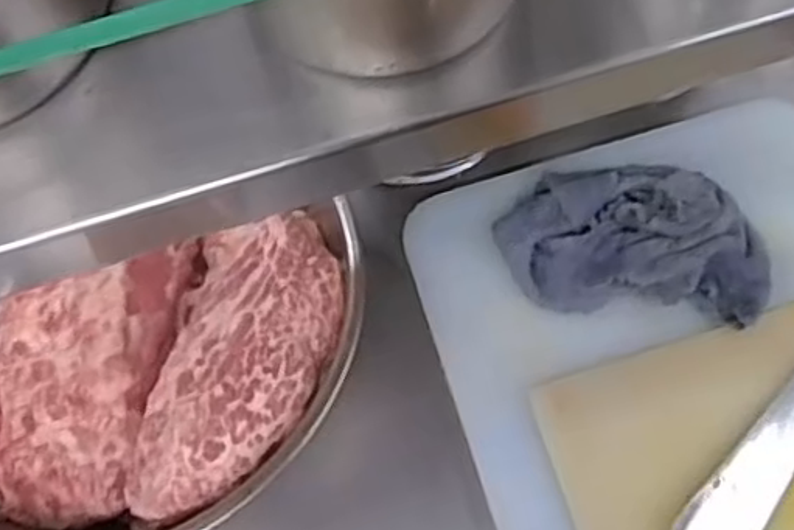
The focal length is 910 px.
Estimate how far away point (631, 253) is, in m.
0.647
